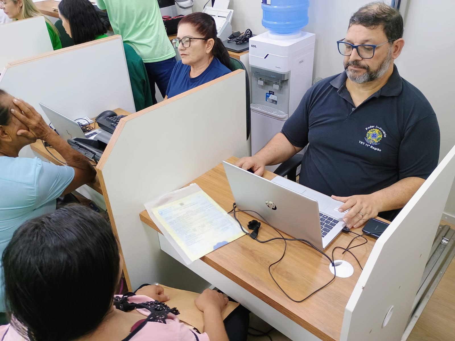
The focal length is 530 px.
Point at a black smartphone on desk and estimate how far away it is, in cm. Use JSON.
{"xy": [375, 227], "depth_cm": 143.3}
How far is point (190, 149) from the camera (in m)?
1.664
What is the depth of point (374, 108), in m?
1.620
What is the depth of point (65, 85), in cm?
203.9
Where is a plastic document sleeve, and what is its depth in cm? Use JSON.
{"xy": [192, 222], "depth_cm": 152.3}
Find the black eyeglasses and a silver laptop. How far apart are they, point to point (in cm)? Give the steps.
Black eyeglasses: pixel (360, 49), depth ≈ 161.0 cm
Silver laptop: pixel (287, 205), depth ≈ 133.0 cm
Gap in the image plane ≈ 52.8 cm
Depth gap = 161.0 - 133.0 = 28.0 cm
Distance = sqrt(gap in the image plane^2 + depth gap^2) = sqrt(52.8^2 + 28.0^2) = 59.8 cm
